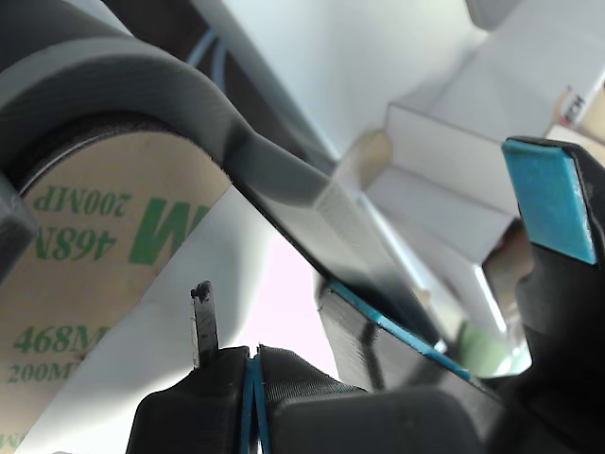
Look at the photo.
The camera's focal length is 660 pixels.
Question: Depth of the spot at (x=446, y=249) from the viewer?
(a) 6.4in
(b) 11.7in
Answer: b

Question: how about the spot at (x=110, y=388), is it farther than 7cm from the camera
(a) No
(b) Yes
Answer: b

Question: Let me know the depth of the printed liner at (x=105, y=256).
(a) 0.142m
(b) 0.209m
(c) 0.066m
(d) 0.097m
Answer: d

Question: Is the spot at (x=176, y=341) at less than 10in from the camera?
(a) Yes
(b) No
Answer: a

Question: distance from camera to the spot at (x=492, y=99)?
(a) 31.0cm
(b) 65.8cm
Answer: a

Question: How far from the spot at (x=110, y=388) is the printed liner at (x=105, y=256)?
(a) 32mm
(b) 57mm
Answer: a

